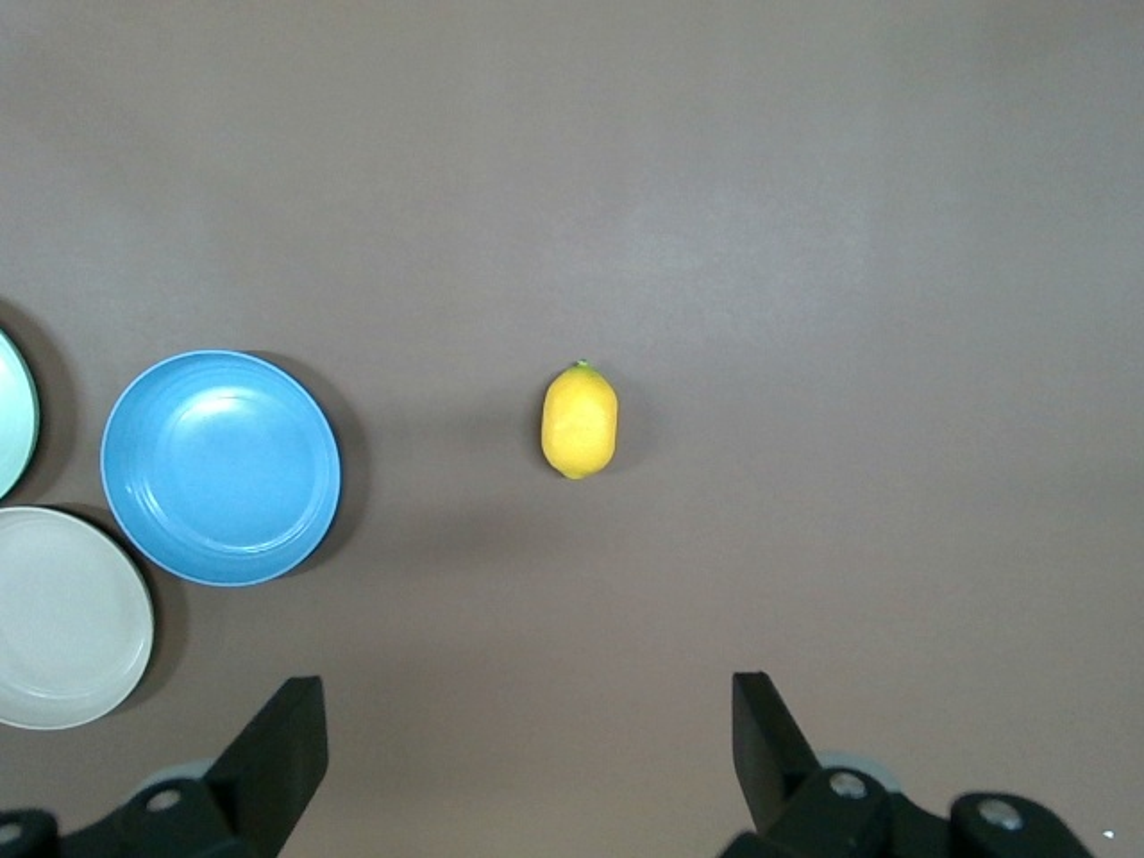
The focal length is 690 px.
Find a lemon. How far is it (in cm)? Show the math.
Pixel: (580, 422)
Opposite edges: (576, 480), (583, 362)
Size in pixels = √((583 − 576)² + (480 − 362)²) = 118 px
Physical size ≈ 9.3 cm
Distance from the camera = focal length × physical size / size in pixels = 690 × 9.3 / 118 = 54.4 cm
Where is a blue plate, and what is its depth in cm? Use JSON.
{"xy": [222, 467], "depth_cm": 58.4}
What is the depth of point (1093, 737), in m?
0.608
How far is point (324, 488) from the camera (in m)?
0.578
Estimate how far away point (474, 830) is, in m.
0.633
